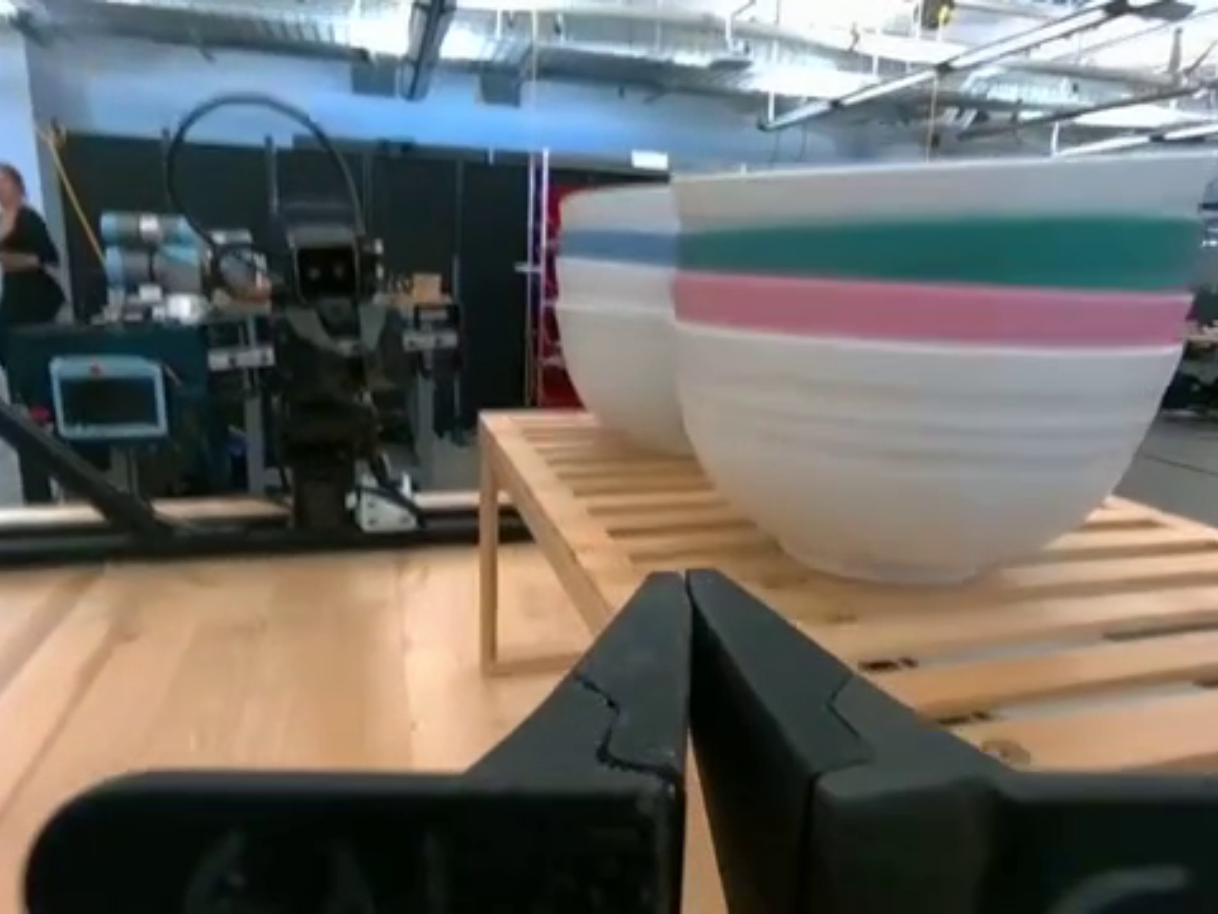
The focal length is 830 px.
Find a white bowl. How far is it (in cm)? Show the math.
Location: (912, 455)
Edge pixels: (696, 450), (1125, 468)
Size in pixels = √((1125 − 696)² + (468 − 450)²) = 429 px
Actual size ≈ 11.1 cm
Depth = focal length × actual size / size in pixels = 830 × 11.1 / 429 = 21.5 cm
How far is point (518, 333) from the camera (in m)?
4.670
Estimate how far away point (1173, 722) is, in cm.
17.6
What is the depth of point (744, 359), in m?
0.215
